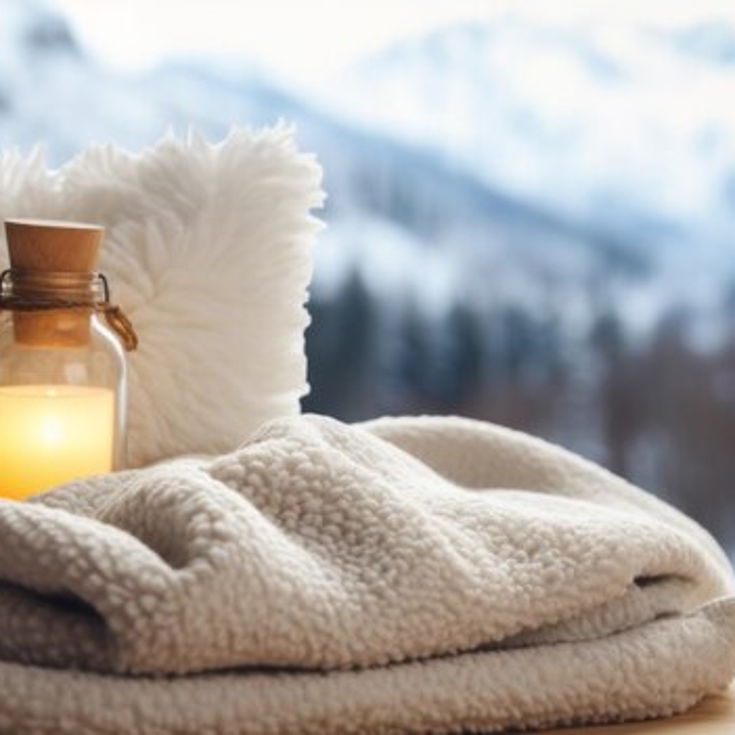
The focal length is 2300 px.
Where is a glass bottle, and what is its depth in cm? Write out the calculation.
Position in the image: (49, 369)
Opposite edges: (38, 491), (59, 223)
Apparent span = √((59 − 38)² + (491 − 223)²) = 269 px
True span ≈ 15.2 cm
Distance from the camera = focal length × true span / apparent span = 2300 × 15.2 / 269 = 130.0 cm
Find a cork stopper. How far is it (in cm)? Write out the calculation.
Position in the image: (38, 281)
Opposite edges: (51, 220), (53, 346)
Apparent span = √((53 − 51)² + (346 − 220)²) = 126 px
True span ≈ 7.0 cm
Distance from the camera = focal length × true span / apparent span = 2300 × 7.0 / 126 = 127.8 cm
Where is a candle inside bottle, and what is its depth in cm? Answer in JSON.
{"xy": [45, 436], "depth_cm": 130.2}
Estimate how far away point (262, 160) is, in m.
1.396
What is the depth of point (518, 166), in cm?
180.7
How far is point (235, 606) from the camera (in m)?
1.009
